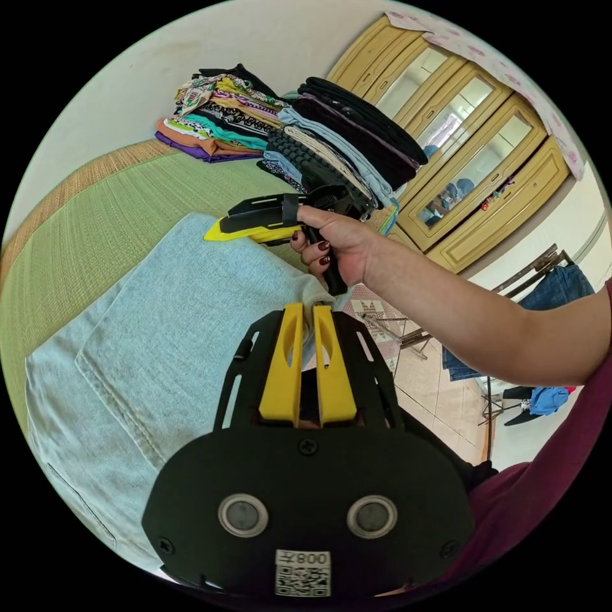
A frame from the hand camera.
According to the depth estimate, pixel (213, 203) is 0.40 m from the camera.
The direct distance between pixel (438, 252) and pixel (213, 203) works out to 1.92 m.
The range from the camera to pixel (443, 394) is 1.55 m.
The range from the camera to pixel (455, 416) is 1.56 m.
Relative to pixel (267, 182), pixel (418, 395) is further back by 0.81 m.
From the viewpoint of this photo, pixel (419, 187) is 1.20 m away.
